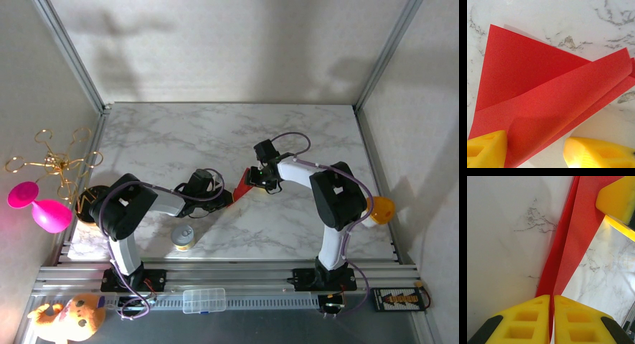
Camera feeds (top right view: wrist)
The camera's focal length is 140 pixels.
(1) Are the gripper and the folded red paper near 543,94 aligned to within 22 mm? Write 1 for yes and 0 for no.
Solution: 0
